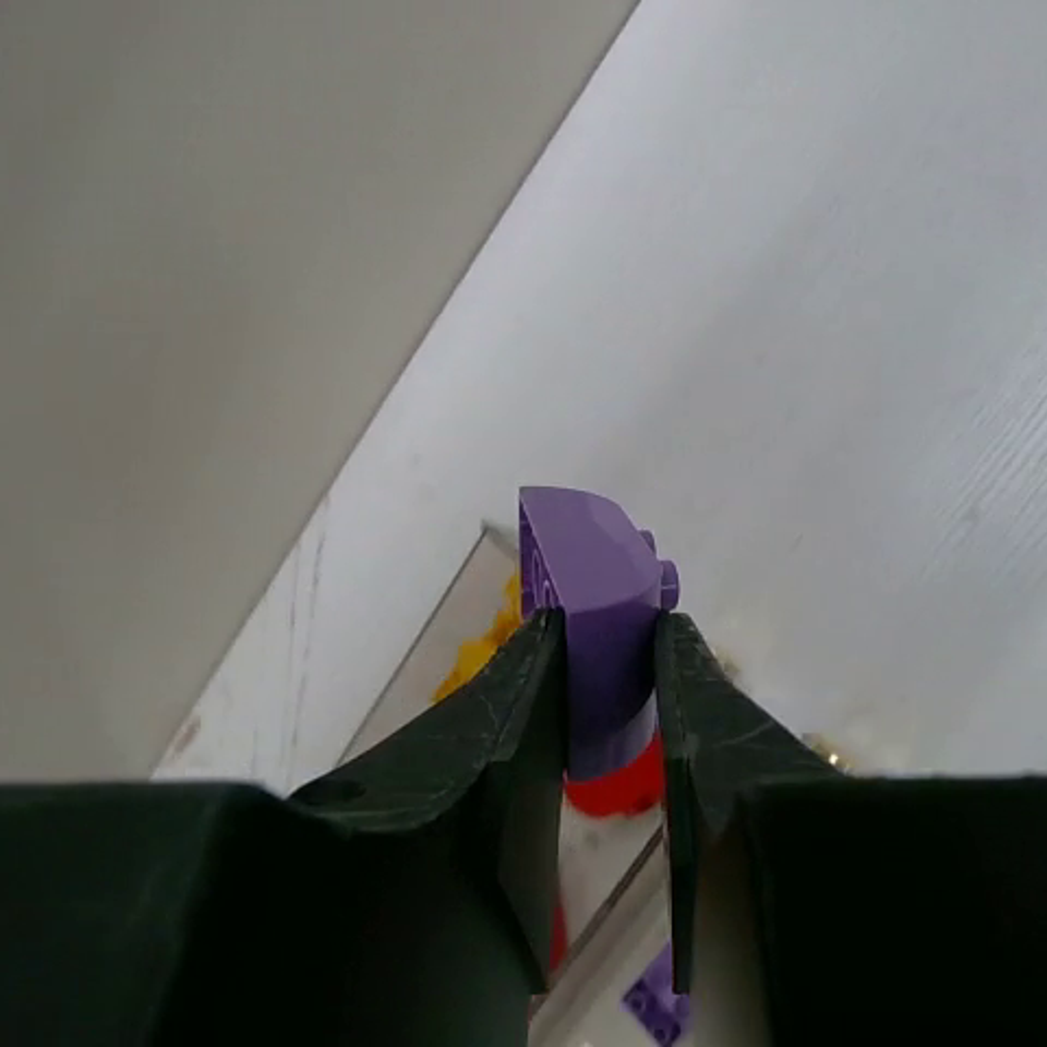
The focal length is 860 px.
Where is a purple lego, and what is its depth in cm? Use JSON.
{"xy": [590, 566], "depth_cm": 14.8}
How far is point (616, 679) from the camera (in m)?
0.14
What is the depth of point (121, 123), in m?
0.34
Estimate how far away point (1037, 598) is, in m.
0.37
